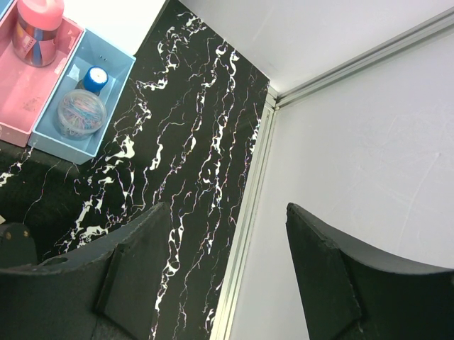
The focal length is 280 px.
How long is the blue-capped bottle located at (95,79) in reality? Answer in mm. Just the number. 37
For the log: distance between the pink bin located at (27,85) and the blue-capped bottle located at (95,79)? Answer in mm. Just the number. 98
